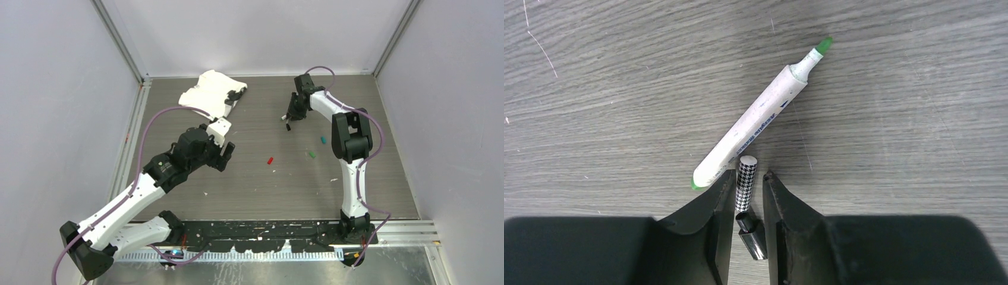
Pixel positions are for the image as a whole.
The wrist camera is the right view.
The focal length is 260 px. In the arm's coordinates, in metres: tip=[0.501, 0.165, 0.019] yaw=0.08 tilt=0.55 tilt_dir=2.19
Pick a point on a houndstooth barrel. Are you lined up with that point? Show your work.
Houndstooth barrel: pixel (746, 183)
Going straight down, the gripper lands at: (748, 176)
Error right in the picture ≈ 0.000 m
Error up in the picture ≈ -0.004 m
Picture right, in the arm's axes = (cos(yaw), sin(yaw)) = (cos(0.08), sin(0.08)) = (0.997, 0.080)
Picture up, in the arm's axes = (-sin(yaw), cos(yaw)) = (-0.080, 0.997)
Move = error right * picture right + error up * picture up = 0.000 * (0.997, 0.080) + (-0.004) * (-0.080, 0.997) = (0.000, -0.004) m
New position = tip + move = (0.501, 0.165) + (0.000, -0.004) = (0.501, 0.161) m
Distance to move = sqrt(0.000^2 + (-0.004)^2) = 0.004 m
Lined up (within 0.02 m)? 0.004 < 0.02, so yes
